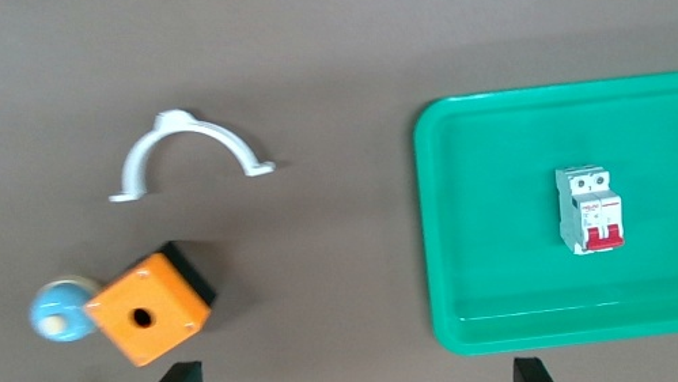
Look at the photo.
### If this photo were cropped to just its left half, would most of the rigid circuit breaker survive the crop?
no

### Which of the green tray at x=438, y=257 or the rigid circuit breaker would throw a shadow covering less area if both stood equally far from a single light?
the rigid circuit breaker

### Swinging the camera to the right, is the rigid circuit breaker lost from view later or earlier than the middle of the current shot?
later

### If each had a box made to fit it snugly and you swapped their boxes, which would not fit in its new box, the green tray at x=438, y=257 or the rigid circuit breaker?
the green tray

